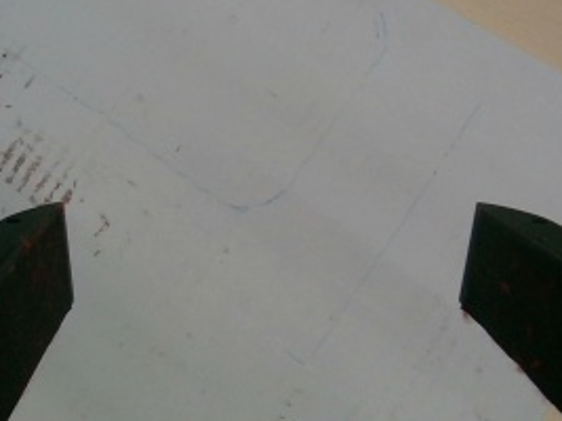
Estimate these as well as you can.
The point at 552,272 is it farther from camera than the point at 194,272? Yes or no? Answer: no
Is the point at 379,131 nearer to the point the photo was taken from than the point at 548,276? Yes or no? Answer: no
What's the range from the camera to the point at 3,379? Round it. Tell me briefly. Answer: Around 7 cm.
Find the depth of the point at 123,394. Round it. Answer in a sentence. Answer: The point at 123,394 sits about 31 cm away.
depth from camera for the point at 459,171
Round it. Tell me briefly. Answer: Roughly 35 cm.
